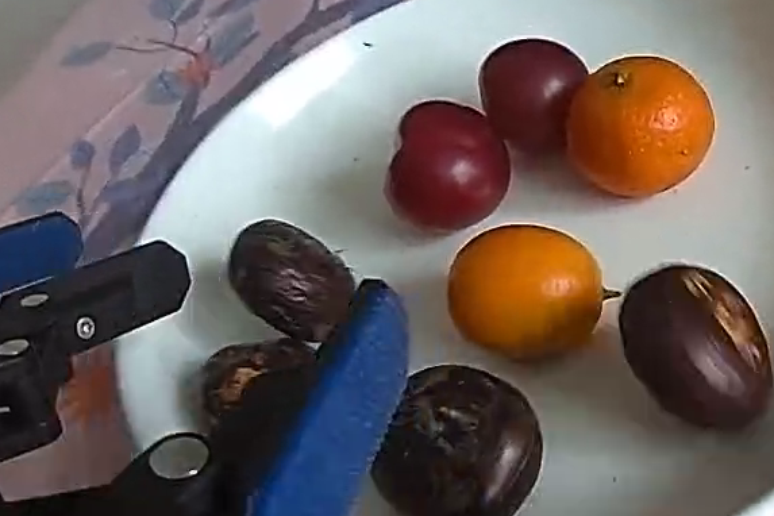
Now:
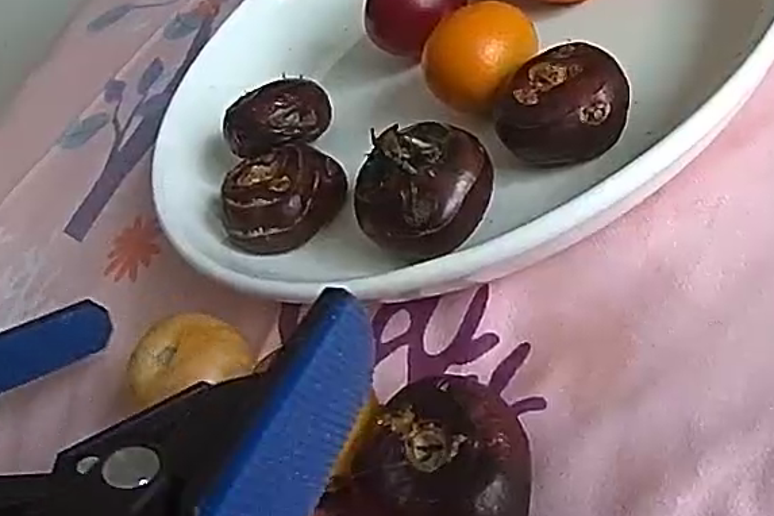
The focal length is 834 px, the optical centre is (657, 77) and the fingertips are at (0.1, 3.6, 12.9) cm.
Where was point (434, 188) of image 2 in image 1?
[473, 474]
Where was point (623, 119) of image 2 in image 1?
[711, 416]
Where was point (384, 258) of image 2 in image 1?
out of view
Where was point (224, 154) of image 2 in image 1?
[220, 299]
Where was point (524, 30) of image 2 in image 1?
[589, 268]
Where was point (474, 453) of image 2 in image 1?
out of view
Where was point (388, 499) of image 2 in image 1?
out of view
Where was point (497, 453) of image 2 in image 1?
out of view
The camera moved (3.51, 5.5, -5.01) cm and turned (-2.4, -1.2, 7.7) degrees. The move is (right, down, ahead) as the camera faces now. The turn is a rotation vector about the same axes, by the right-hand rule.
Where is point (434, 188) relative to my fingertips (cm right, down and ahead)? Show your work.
Same point in image 1: (473, 474)
Lens distortion: too large to triangulate
Depth by eye ≈ 22.2 cm
Right of the camera ≈ -6.1 cm
Down from the camera ≈ 3.0 cm
From the fingertips = (right, down, depth) - fingertips = (-6.1, 3.0, 22.2) - (0.1, 3.6, 12.9) = (-6.2, -0.6, 9.3) cm
Would closing now pinch that exact spot? no
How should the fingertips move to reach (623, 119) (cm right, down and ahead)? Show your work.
Same point in image 1: (711, 416)
Lens distortion: noticeable, but triangulation still works here
With the camera's turn undone = (711, 416) rotated by (2.4, 1.2, -7.7) degrees = (770, 365)
Parallax in y = 365 - 119 = 246 px
Pixels from centre = 365 - 77 = 288 px
Depth = (focal length × move down - pixels from centre × move ahead) / parallax = (834 × 5.5 - 288 × (-5.01)) / 246 = (4587 - (-1442.88)) / 246 = 6029.88 / 246 = 24.5 cm
Right of the camera = (x - centre x) × depth / focal length = (623 - 657) × 24.5 / 834 = -1.0 cm
Down from the camera = (y - centre y) × depth / focal length = (119 - 77) × 24.5 / 834 = 1.2 cm
From the fingertips = (right, down, depth) - fingertips = (-1.0, 1.2, 24.5) - (0.1, 3.6, 12.9) = (-1.1, -2.4, 11.6) cm
Would closing now pinch that exact spot? no
